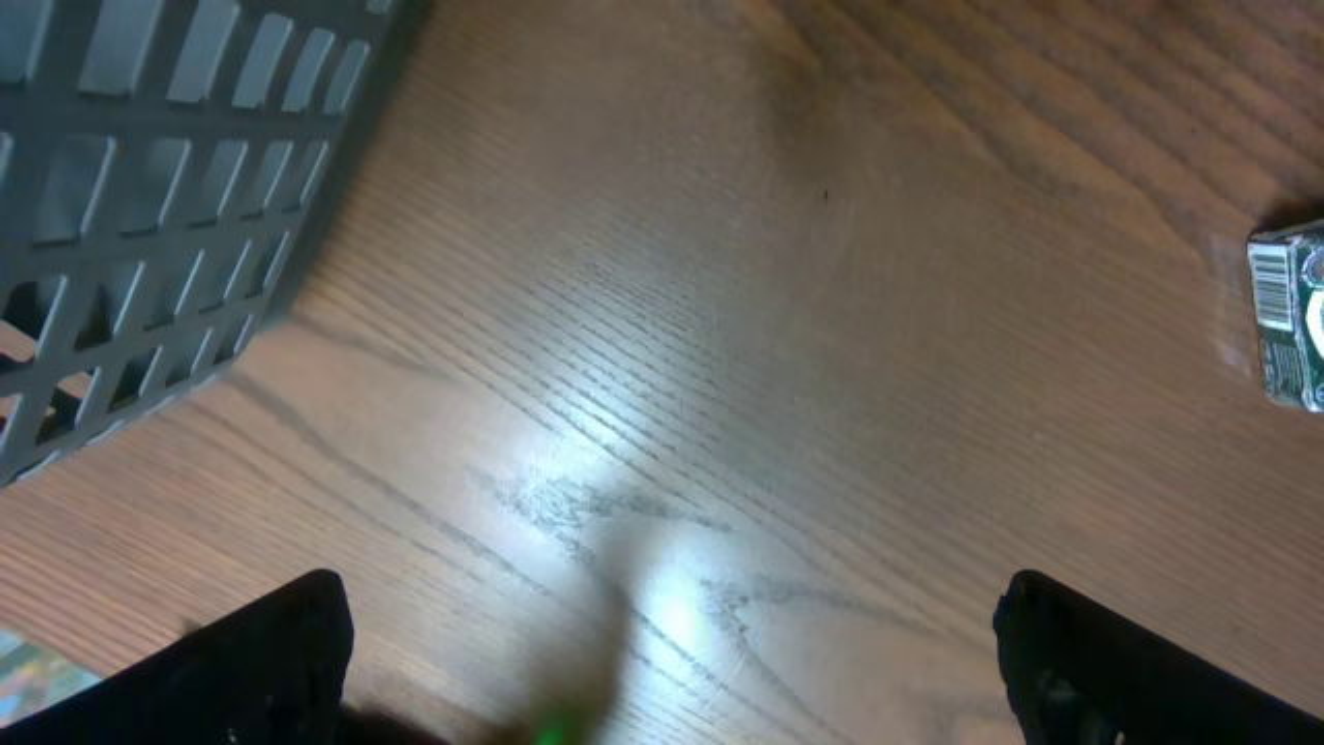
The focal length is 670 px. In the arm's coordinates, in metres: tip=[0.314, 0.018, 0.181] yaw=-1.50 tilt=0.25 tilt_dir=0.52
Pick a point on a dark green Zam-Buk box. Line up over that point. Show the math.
Dark green Zam-Buk box: pixel (1285, 251)
Where the gripper would land: (715, 347)
Gap right in the picture ≈ 0.198 m
Gap up in the picture ≈ 0.046 m
Picture right, in the arm's axes = (cos(yaw), sin(yaw)) = (cos(-1.50), sin(-1.50)) = (0.071, -0.997)
Picture up, in the arm's axes = (-sin(yaw), cos(yaw)) = (0.997, 0.071)
Move = gap right * picture right + gap up * picture up = 0.198 * (0.071, -0.997) + 0.046 * (0.997, 0.071) = (0.060, -0.194) m
Goal = tip + move = (0.314, 0.018) + (0.060, -0.194) = (0.374, -0.176) m
Length of the move = sqrt(0.060^2 + (-0.194)^2) = 0.203 m
Lined up already (within 0.02 m)? 0.203 >= 0.02, so no
